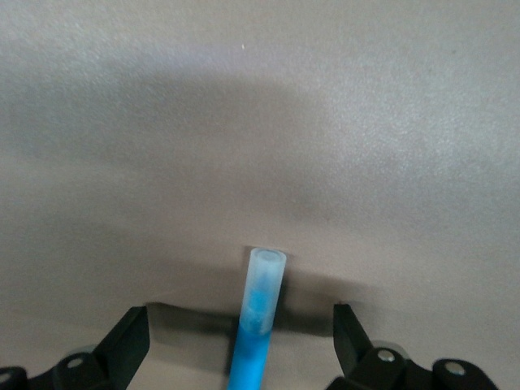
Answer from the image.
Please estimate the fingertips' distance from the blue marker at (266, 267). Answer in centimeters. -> 4.3 cm
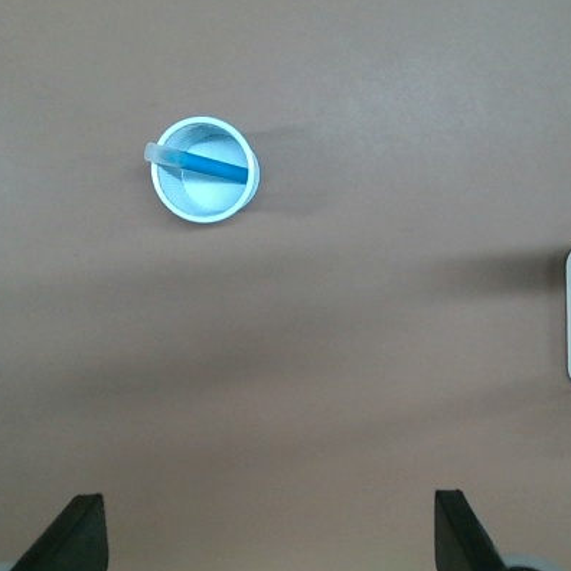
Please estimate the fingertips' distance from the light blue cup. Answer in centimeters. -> 44.2 cm
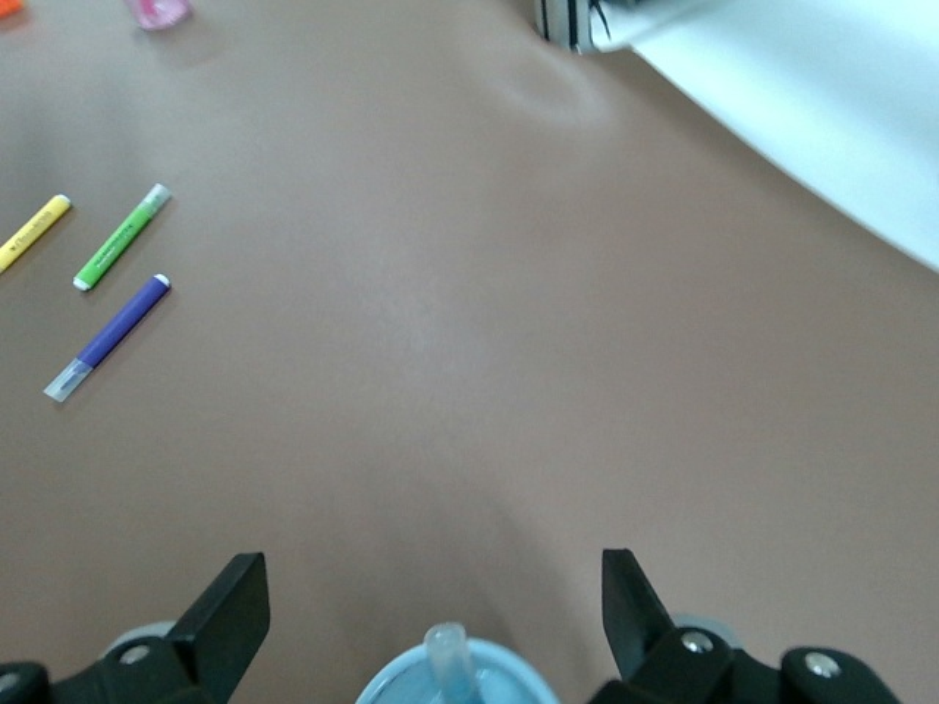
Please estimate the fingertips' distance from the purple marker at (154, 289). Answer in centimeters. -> 44.1 cm
